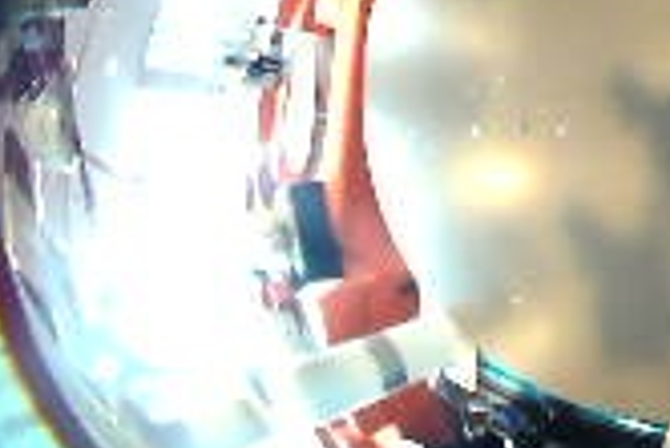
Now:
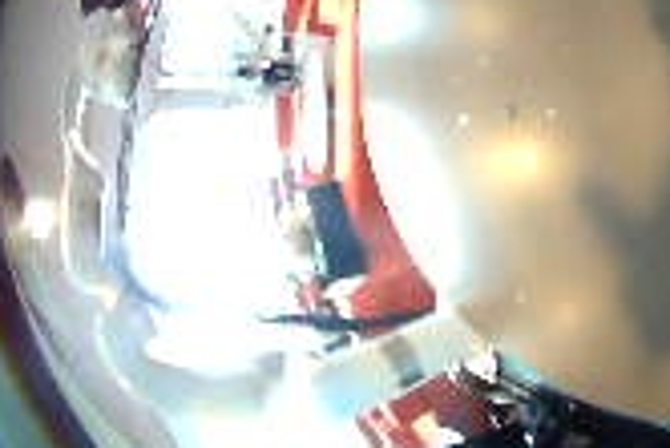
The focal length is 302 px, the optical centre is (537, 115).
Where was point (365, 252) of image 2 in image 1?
[341, 256]
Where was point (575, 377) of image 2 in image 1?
[560, 376]
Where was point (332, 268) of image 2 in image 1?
[309, 269]
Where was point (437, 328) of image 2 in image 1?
[424, 331]
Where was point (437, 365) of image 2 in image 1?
[420, 368]
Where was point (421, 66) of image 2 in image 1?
[432, 80]
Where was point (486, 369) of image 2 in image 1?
[466, 376]
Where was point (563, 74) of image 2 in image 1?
[569, 103]
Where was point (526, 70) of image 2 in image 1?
[535, 96]
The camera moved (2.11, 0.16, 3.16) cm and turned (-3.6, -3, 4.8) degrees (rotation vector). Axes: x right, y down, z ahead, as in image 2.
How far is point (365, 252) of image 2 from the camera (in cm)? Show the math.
In image 1: (341, 256)
Lens distortion: too large to triangulate
Depth ≈ 94.3 cm
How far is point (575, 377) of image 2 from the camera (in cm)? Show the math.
In image 1: (560, 376)
Lens distortion: too large to triangulate
Depth ≈ 23.7 cm
